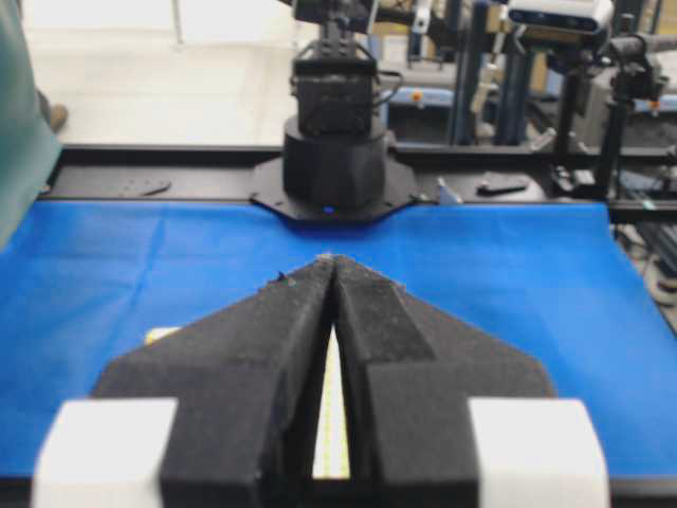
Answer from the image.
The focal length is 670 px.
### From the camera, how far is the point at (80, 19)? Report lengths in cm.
Approx. 400.5 cm.

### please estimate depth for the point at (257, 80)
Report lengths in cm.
Approx. 361.4 cm.

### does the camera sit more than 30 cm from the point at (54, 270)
Yep.

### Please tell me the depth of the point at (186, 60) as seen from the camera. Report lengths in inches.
Approx. 153.0 in.

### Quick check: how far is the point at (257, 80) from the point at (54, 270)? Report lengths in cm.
Approx. 311.8 cm.

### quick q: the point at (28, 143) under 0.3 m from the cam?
Nope.

